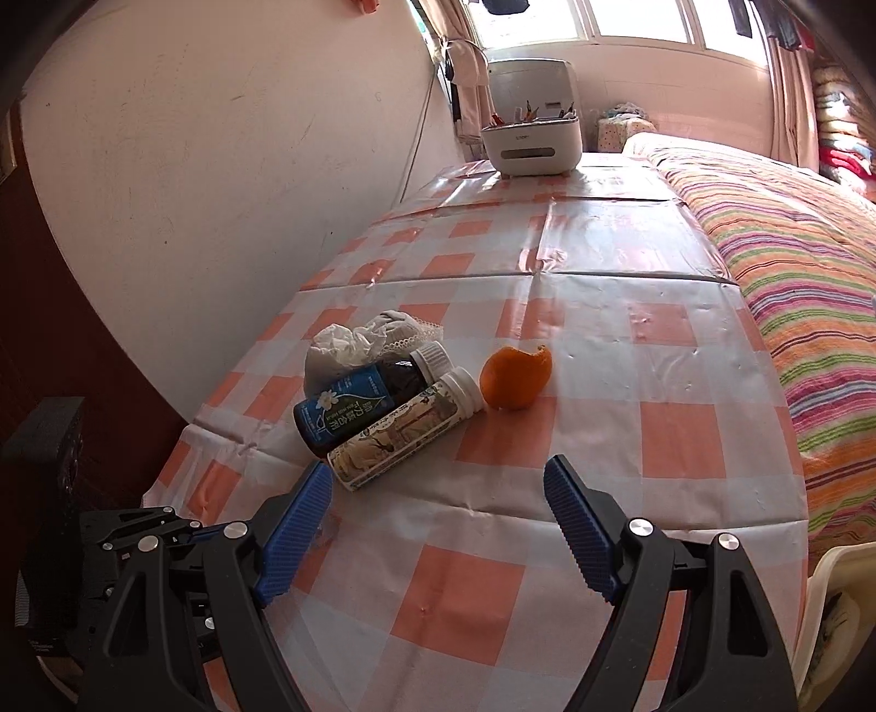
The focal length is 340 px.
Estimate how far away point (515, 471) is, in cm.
18.5
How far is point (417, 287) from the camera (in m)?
0.369
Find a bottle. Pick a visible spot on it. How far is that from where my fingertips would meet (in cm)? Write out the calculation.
Where the fingertips would meet: at (440, 466), depth ≈ 12.9 cm
Bottle: at (366, 394), depth ≈ 21.1 cm
Forward = object depth − fingertip depth = 21.1 − 12.9 = 8.2 cm
Right of the fingertips ≈ -4.6 cm
Down from the fingertips ≈ -2.3 cm
Straight-line distance = √(forward² + right² + down²) = √(8.2² + (-4.6)² + (-2.3)²) = 9.7 cm
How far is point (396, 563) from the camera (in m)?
0.163
